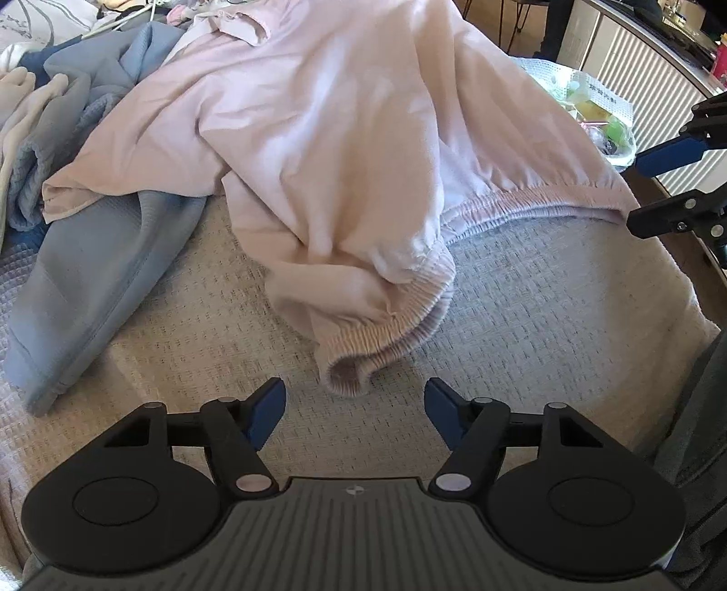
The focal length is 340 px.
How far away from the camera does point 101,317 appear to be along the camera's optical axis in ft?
0.518

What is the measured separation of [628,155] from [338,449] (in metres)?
0.586

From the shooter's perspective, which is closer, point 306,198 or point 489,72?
point 306,198

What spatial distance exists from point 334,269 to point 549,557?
131mm

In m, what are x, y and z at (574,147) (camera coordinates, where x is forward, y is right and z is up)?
(0.174, 0.148, 0.105)

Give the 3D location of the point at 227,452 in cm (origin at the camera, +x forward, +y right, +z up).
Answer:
(7.2, -3.0, -3.5)

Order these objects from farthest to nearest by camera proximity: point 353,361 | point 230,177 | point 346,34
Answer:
point 346,34 > point 230,177 > point 353,361

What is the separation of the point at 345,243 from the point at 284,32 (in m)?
0.191

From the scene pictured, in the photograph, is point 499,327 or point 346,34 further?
point 346,34

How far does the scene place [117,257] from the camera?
16.3cm

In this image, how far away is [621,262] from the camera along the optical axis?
0.176 meters

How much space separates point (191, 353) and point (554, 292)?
0.682 ft

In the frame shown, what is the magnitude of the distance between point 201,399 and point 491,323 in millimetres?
160

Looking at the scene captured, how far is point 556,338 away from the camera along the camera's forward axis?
6.54 inches

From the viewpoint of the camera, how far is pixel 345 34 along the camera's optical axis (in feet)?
0.673

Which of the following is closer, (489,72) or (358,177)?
(358,177)

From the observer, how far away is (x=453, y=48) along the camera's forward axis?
20.2 cm

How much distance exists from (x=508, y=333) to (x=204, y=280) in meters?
0.171

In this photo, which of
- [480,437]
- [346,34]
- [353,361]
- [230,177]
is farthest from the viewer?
[346,34]

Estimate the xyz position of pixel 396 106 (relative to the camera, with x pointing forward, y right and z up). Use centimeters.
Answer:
(17.5, 2.6, 11.7)

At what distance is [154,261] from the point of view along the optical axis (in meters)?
0.170

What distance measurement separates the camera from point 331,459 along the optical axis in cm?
15.7

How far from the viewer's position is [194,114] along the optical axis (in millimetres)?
175
